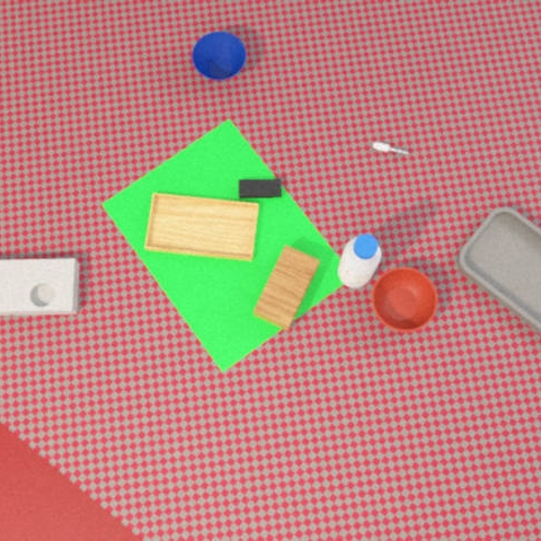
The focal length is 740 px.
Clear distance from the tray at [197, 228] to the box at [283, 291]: 4 centimetres
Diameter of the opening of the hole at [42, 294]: 3 centimetres
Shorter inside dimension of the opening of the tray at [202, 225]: 8 centimetres
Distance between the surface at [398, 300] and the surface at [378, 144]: 23 centimetres
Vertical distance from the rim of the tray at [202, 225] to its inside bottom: 1 centimetre
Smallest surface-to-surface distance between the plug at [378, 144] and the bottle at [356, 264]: 16 centimetres
